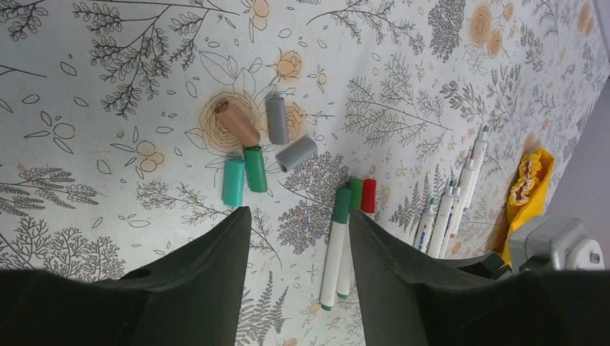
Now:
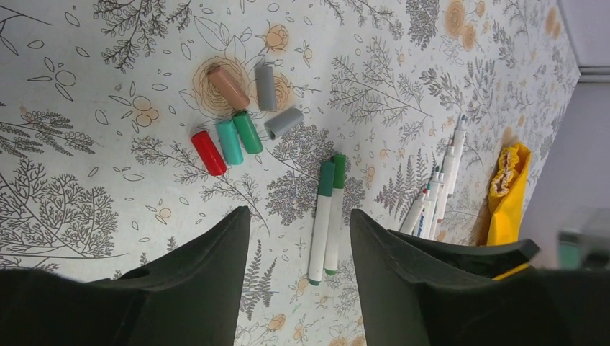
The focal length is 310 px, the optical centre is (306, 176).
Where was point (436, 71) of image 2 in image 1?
[458, 83]
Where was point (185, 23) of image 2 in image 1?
[190, 60]
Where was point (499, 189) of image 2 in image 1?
[519, 198]
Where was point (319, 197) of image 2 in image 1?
[333, 223]
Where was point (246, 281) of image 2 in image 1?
[257, 311]
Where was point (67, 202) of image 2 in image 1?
[72, 255]
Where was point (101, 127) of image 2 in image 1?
[103, 177]
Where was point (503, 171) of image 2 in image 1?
[523, 179]
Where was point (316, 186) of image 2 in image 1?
[330, 212]
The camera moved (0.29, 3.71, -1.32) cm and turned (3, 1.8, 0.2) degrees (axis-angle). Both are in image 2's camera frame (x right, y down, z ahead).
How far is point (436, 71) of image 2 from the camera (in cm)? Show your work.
Same point in image 1: (458, 83)
Lens distortion: small
Without the rotation = (458, 83) rotated by (-3, -1.8, -0.2) degrees = (444, 101)
Parallax in y = 101 - 71 = 30 px
Pixels from centre = 101 - 176 = -75 px
Depth = (focal length * move down - pixels from centre * move ahead) / parallax = (310 * 3.71 - (-75) * (-1.32)) / 30 = (1150.1 - 99) / 30 = 1051.1 / 30 = 35.0 cm
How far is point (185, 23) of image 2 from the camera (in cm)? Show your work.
Same point in image 1: (190, 60)
Lens distortion: small
Without the rotation = (190, 60) rotated by (-3, -1.8, -0.2) degrees = (181, 77)
Parallax in y = 77 - 23 = 54 px
Pixels from centre = 77 - 176 = -99 px
Depth = (focal length * move down - pixels from centre * move ahead) / parallax = (310 * 3.71 - (-99) * (-1.32)) / 54 = (1150.1 - 130.68) / 54 = 1019.42 / 54 = 18.9 cm
